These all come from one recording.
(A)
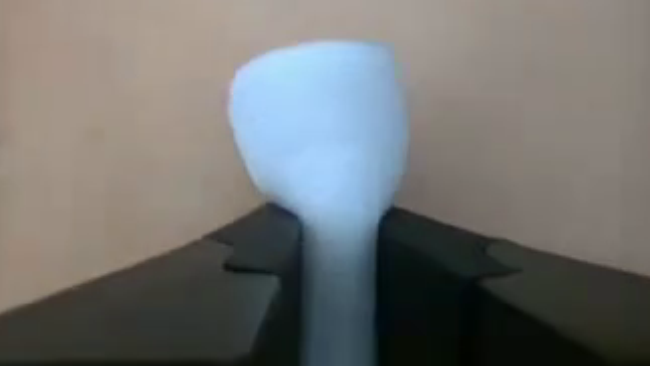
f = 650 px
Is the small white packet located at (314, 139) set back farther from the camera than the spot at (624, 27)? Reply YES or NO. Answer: NO.
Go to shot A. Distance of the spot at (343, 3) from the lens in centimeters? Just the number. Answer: 12.7
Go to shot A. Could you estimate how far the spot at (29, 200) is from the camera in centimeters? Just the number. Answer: 12.5
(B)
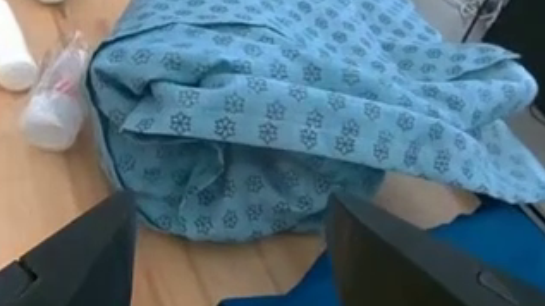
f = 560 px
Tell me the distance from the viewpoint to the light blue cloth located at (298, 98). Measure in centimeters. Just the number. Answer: 24.7
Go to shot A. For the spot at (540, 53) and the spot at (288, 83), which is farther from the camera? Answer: spot at (540, 53)
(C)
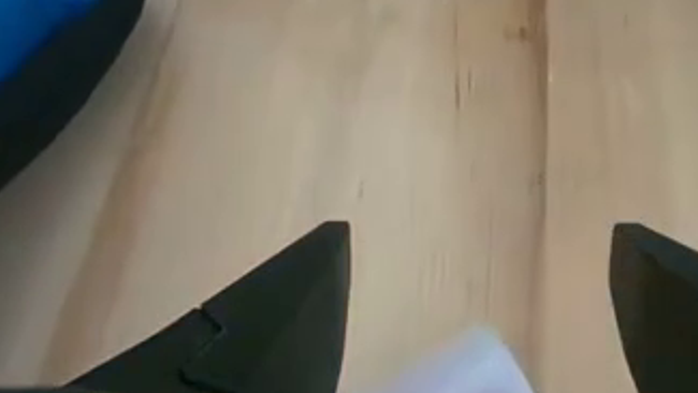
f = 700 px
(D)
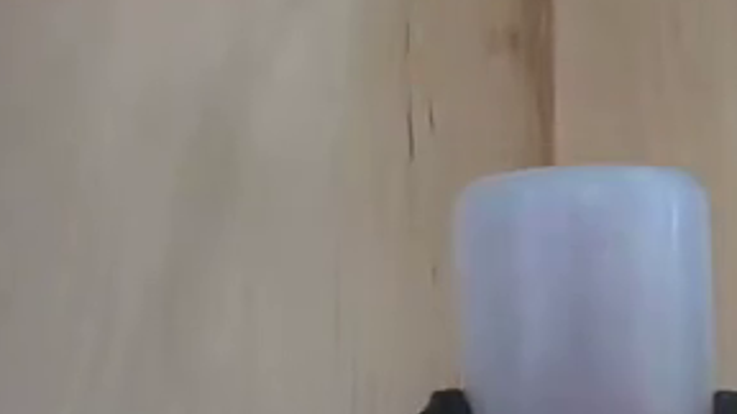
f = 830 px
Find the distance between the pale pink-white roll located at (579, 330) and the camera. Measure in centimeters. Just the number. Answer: 9.5
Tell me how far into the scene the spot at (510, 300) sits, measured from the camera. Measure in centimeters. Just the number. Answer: 9.9
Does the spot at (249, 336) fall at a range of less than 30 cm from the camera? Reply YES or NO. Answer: YES.
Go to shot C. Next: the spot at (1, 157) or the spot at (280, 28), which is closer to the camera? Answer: spot at (1, 157)
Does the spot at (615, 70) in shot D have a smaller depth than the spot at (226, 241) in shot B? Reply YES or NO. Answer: YES.
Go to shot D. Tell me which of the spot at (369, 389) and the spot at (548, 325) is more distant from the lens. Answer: spot at (369, 389)
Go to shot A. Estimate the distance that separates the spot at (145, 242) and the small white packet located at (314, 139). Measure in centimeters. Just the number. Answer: 4.8
